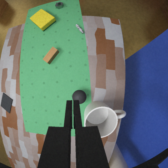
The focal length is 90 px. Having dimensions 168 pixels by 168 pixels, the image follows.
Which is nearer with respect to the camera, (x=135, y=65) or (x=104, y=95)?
(x=104, y=95)

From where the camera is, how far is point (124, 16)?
1134mm

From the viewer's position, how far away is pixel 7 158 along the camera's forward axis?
41.41 inches

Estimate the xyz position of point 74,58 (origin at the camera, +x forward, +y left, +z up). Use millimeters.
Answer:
(286, 29, 81)

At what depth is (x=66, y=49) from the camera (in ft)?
0.94

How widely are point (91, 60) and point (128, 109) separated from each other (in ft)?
2.06

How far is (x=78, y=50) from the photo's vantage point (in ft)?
0.94

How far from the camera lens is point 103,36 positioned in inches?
11.38

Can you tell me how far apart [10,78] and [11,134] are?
0.26 metres

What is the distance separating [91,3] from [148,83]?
5.052 feet

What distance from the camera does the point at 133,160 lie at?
1.378 ft

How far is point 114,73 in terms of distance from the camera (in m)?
0.28

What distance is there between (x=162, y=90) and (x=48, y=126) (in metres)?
0.54

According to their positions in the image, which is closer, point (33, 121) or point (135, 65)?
point (33, 121)

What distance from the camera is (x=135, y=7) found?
1.15 m

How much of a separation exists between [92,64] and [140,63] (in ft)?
1.56

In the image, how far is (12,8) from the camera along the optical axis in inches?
45.77

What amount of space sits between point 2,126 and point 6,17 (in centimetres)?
238.2

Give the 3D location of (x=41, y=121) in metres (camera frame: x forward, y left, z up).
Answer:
(0.280, 0.145, -0.135)

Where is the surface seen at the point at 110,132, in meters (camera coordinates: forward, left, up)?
(0.198, -0.067, -0.116)
